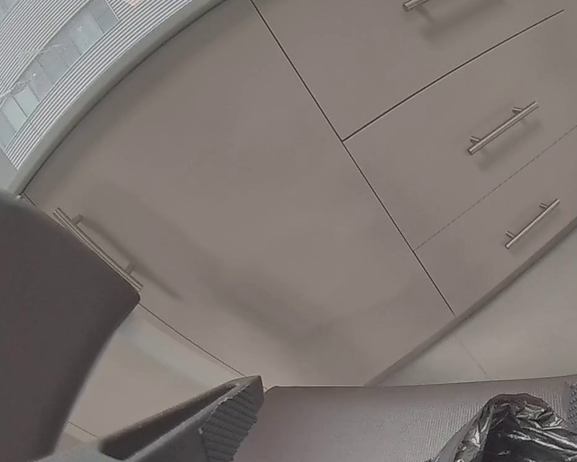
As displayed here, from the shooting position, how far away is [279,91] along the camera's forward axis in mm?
379

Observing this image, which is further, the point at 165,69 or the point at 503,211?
the point at 503,211

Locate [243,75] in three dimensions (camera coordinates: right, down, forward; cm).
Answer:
(-6.0, -17.9, 36.8)

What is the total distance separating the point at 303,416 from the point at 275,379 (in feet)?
1.044

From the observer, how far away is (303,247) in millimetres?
475

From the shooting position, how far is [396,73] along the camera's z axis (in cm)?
37.6

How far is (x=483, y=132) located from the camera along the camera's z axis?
0.421m

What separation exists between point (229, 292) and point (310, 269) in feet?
0.414

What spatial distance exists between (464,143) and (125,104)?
1.522 ft

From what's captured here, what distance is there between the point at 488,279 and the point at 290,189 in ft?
1.450

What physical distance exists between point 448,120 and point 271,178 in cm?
26.3

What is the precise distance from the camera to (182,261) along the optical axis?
0.463m

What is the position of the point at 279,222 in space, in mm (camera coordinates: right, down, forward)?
(-13, -11, 454)

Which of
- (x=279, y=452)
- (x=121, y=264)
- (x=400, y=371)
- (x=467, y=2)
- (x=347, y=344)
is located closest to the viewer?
(x=279, y=452)

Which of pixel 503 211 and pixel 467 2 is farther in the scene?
pixel 503 211

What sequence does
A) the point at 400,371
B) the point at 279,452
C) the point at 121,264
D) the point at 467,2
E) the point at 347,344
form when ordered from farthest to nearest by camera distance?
the point at 400,371
the point at 347,344
the point at 121,264
the point at 467,2
the point at 279,452

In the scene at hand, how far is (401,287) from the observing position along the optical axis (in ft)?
1.748

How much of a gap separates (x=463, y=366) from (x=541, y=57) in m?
0.649

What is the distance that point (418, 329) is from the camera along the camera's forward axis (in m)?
0.588

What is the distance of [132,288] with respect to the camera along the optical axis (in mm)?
321

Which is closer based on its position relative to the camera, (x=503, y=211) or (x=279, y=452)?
(x=279, y=452)

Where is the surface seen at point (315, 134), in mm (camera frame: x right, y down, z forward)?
(30, -122, 406)

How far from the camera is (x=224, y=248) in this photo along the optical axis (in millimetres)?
462
